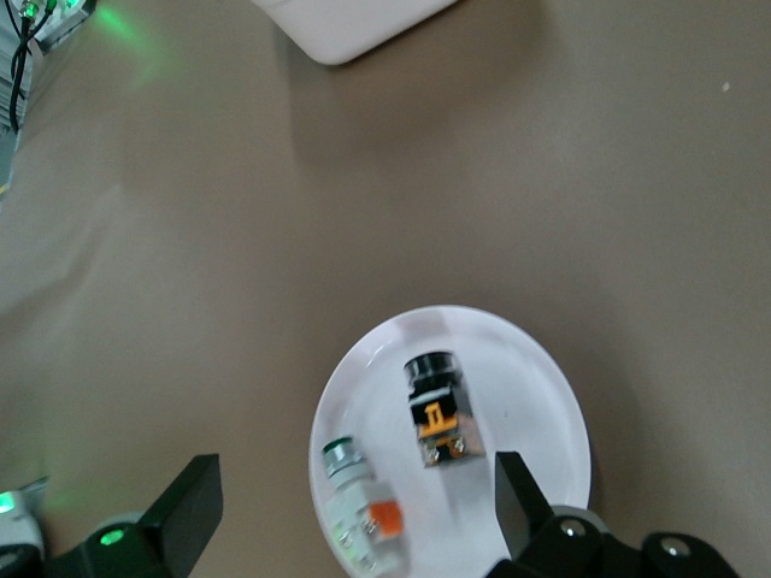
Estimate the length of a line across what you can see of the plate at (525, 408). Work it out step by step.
Actual size ≈ 18.8 cm
Opposite edges: (310, 441), (588, 441)
Size in the image = 588 − 310 = 278 px
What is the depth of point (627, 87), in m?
0.32
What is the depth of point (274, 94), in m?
0.52
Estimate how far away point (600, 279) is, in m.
0.29
